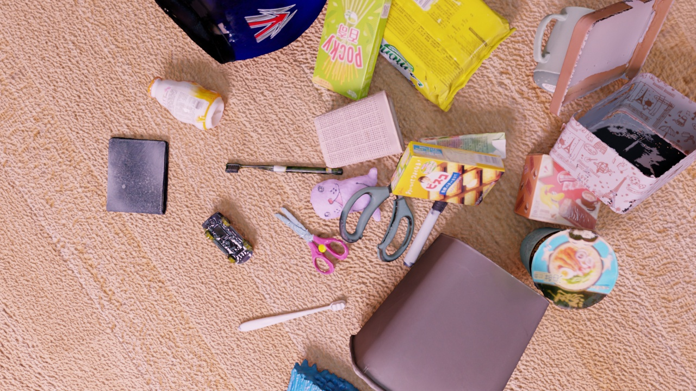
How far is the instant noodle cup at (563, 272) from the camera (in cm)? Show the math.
Edges: (521, 260), (617, 260)
Real size across the line of sight ≈ 13.7 cm
Size in the image = 617 - 521 = 96 px
Focal length ≈ 500 px
Depth = focal length · real size / size in the image = 500 · 13.7 / 96 = 71.4 cm
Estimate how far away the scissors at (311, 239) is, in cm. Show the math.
Edges: (275, 213), (333, 271)
Real size across the line of sight ≈ 13.0 cm
Size in the image = √((333 - 275)² + (271 - 213)²) = 82 px
Depth = focal length · real size / size in the image = 500 · 13.0 / 82 = 79.3 cm
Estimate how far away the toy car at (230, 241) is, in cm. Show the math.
Edges: (208, 218), (247, 260)
Real size across the line of sight ≈ 9.1 cm
Size in the image = √((247 - 208)² + (260 - 218)²) = 57 px
Depth = focal length · real size / size in the image = 500 · 9.1 / 57 = 79.8 cm
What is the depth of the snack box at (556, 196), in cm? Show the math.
Edges: (519, 184), (600, 202)
Real size across the line of sight ≈ 12.0 cm
Size in the image = √((600 - 519)² + (202 - 184)²) = 83 px
Depth = focal length · real size / size in the image = 500 · 12.0 / 83 = 72.3 cm
